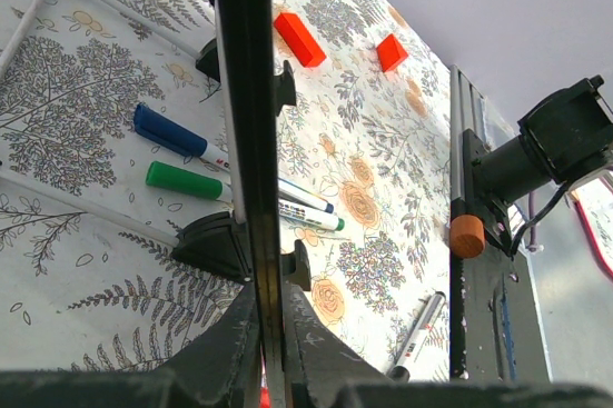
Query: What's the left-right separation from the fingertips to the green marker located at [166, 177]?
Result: 2.1 inches left
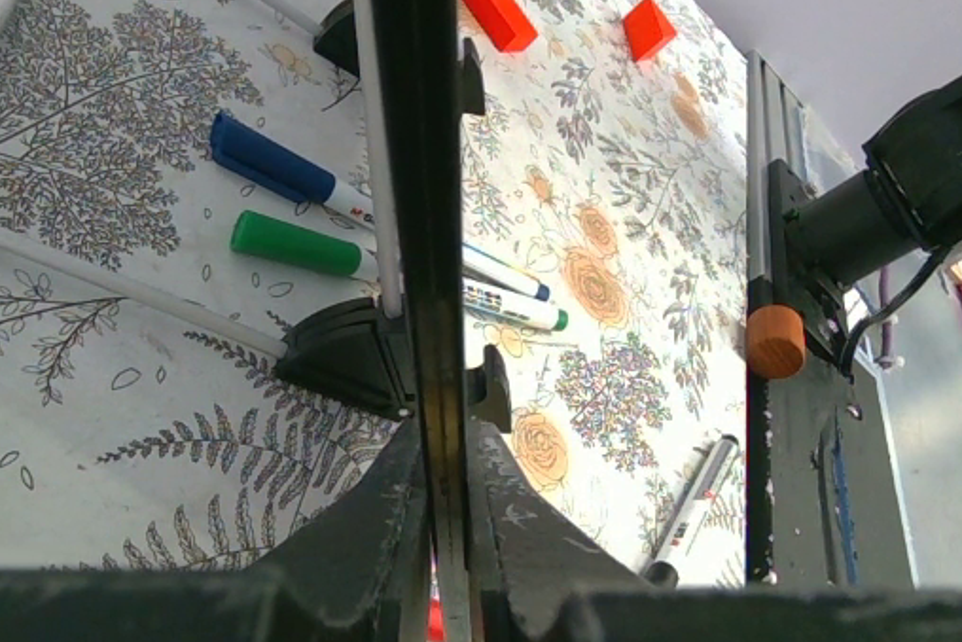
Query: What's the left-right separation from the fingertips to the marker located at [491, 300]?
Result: 0.6 inches right
